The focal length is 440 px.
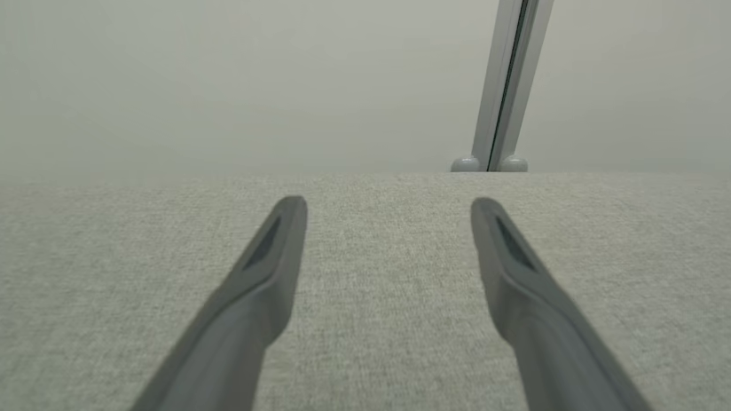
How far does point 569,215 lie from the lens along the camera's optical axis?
0.24 meters

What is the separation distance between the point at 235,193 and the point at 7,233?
0.345 ft

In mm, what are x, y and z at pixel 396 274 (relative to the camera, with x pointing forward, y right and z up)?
(187, 13, -29)

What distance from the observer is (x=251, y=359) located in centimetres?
7.6

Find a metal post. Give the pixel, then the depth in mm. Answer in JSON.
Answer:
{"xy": [517, 25], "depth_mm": 517}

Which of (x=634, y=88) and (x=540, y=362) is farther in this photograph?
(x=634, y=88)

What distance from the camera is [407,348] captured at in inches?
5.94

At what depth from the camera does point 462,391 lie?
136mm

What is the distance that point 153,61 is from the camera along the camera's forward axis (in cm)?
49.8

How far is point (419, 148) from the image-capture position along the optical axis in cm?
58.2

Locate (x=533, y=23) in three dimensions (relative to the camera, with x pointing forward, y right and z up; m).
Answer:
(0.506, 0.207, 0.224)

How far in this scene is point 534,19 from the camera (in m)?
0.50

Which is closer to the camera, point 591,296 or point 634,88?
point 591,296

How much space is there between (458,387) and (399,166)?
470 mm

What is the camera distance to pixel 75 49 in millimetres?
485

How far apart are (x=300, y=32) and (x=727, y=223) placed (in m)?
0.44

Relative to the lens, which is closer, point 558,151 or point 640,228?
point 640,228

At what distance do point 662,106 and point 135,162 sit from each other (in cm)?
71.5
